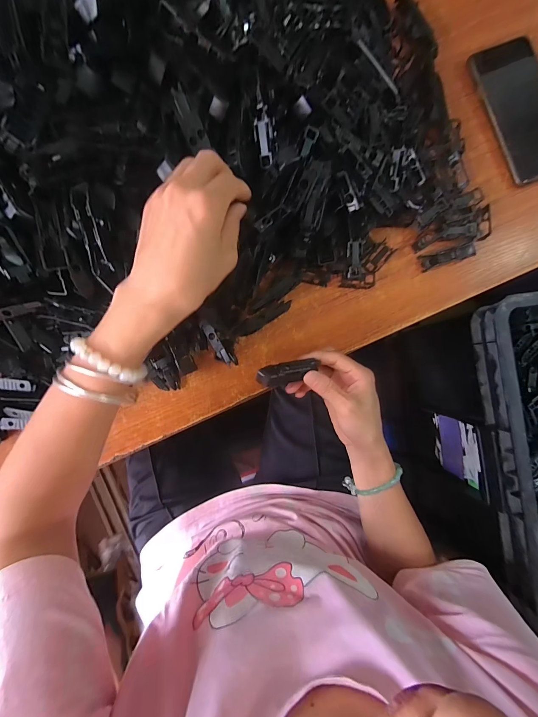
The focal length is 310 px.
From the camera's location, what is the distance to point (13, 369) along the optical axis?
1.036ft

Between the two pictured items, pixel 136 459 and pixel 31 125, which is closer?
pixel 31 125

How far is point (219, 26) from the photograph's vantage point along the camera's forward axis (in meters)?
0.271

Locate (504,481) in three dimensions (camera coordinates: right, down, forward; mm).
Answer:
(281, 147, 368)

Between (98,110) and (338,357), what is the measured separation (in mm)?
296

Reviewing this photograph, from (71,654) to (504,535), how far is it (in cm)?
46.6

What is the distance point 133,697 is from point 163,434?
0.201m

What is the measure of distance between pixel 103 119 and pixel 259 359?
0.825ft

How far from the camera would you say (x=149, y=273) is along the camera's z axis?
205mm

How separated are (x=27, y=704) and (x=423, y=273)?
1.525ft

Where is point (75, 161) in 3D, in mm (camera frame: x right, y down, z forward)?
(-155, -158, 247)

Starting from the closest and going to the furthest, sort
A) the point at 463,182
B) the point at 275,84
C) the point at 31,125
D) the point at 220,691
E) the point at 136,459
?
the point at 220,691
the point at 31,125
the point at 275,84
the point at 463,182
the point at 136,459

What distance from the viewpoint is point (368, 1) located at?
0.326 metres

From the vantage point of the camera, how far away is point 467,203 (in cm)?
35.9

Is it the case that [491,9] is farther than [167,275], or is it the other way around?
[491,9]

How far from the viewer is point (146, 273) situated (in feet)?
0.679

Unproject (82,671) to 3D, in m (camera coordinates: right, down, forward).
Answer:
(-0.112, 0.187, 0.184)

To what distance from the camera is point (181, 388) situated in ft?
1.141

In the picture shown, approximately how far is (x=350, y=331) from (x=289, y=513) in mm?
253

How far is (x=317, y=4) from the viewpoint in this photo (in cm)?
29.5

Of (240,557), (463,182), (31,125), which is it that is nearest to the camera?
(31,125)

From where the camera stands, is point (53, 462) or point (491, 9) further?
point (491, 9)

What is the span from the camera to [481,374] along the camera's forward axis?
392mm
